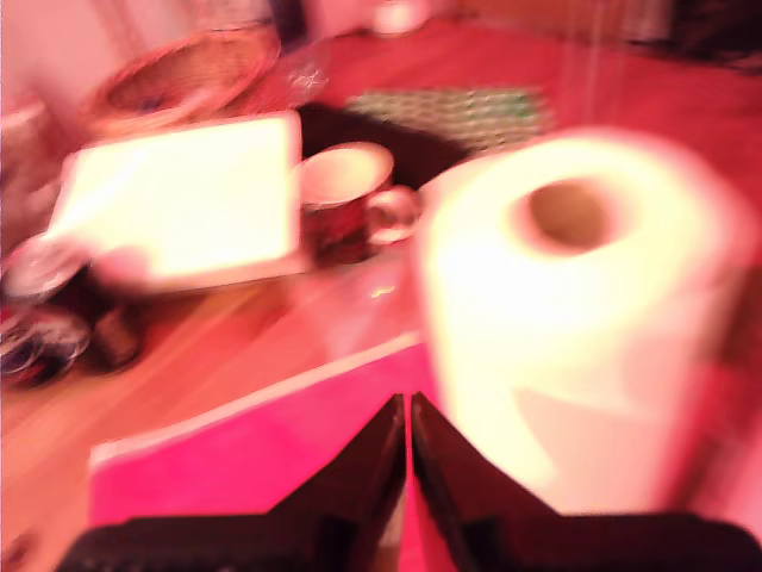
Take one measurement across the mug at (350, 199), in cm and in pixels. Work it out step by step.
Actual size ≈ 10.4 cm
Edges: (326, 149), (377, 252)
Size in the image = sqrt((377 - 326)^2 + (252 - 149)^2) = 115 px
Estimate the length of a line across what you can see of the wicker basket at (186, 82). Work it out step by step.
Actual size ≈ 19.2 cm
Edges: (86, 104), (275, 59)
Size in the image = sqrt((275 - 86)^2 + (104 - 59)^2) = 194 px
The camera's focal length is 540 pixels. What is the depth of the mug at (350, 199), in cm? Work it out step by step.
Distance = focal length * actual size / size in the image = 540 * 10.4 / 115 = 48.8 cm
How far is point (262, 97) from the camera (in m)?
0.576
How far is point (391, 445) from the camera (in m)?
0.104
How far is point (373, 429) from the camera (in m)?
0.110
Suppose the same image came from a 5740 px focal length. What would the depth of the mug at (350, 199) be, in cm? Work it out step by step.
Distance = focal length * actual size / size in the image = 5740 * 10.4 / 115 = 519.1 cm
